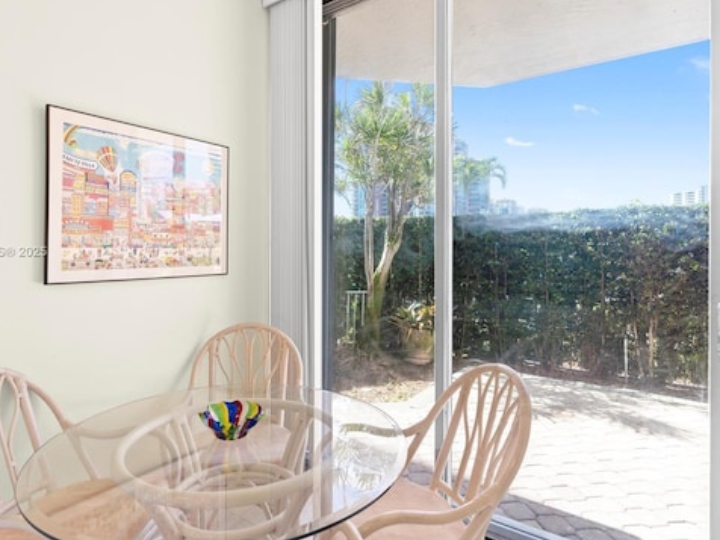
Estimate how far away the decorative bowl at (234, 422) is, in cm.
159.0
